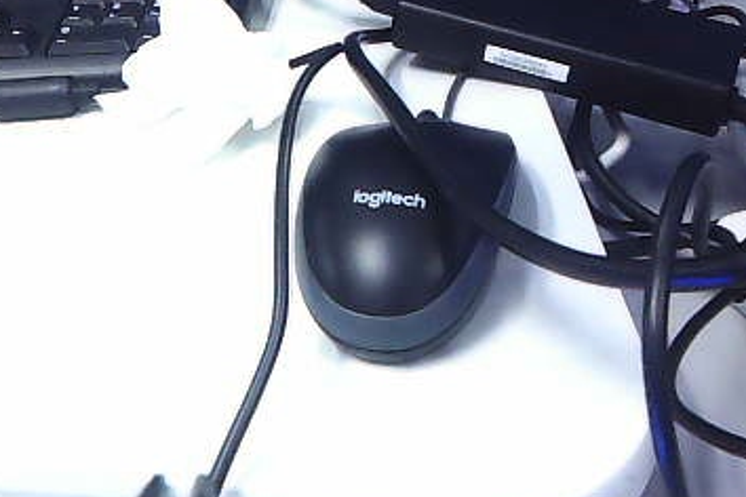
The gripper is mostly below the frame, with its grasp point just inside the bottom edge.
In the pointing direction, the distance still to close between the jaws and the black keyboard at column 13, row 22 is 331 millimeters.
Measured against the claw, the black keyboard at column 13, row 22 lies left.
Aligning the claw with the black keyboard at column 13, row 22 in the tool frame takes 114 millimeters left and 111 millimeters down.
